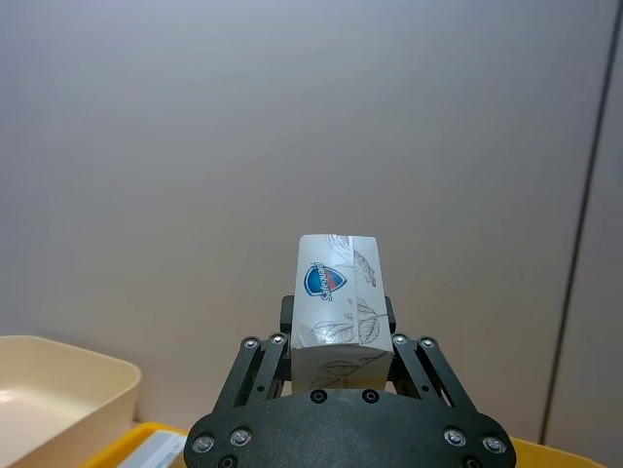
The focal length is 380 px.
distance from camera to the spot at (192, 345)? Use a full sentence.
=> From the lens, the spot at (192, 345) is about 47.1 centimeters away.
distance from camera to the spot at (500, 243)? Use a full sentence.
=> From the lens, the spot at (500, 243) is about 36.7 centimeters away.
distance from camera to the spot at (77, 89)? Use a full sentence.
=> From the lens, the spot at (77, 89) is about 50.2 centimeters away.
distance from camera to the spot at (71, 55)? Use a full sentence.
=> From the lens, the spot at (71, 55) is about 50.3 centimeters away.
